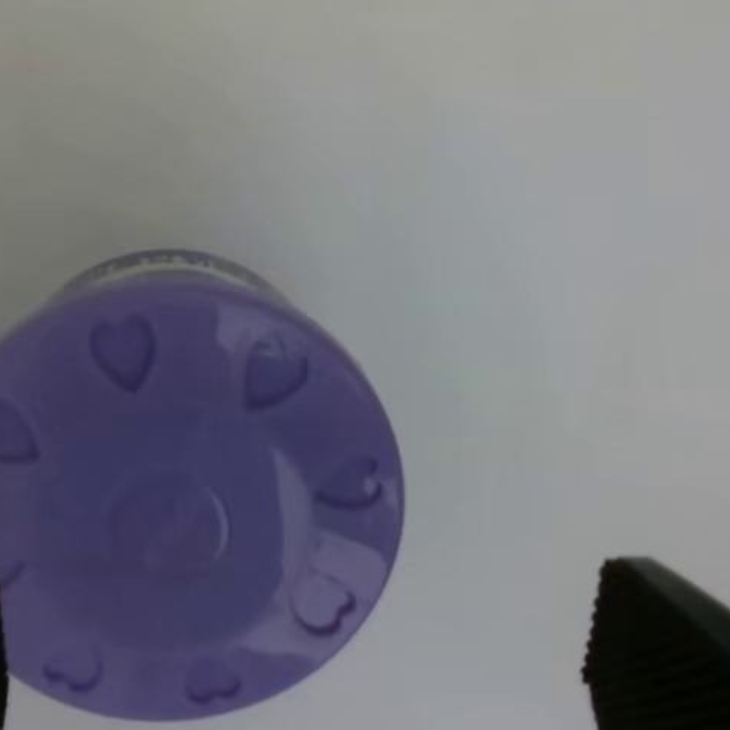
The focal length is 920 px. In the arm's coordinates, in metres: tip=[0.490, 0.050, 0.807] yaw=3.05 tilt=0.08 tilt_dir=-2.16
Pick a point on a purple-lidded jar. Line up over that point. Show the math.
Purple-lidded jar: at (165, 510)
Spot straight below the gripper: (284, 544)
Offset right in the picture ~ -0.018 m
Offset up in the picture ~ 0.006 m
Picture right, in the arm's axes = (cos(yaw), sin(yaw)) = (cos(3.05), sin(3.05)) = (-0.996, 0.091)
Picture up, in the arm's axes = (-sin(yaw), cos(yaw)) = (-0.091, -0.996)
Move = offset right * picture right + offset up * picture up = -0.018 * (-0.996, 0.091) + 0.006 * (-0.091, -0.996) = (0.017, -0.008) m
Target = tip + move = (0.490, 0.050) + (0.017, -0.008) = (0.507, 0.042) m
Length of the move = sqrt(0.017**2 + (-0.008)**2) = 0.019 m
Lined up before the move (within 0.02 m)? 0.019 < 0.02, so yes
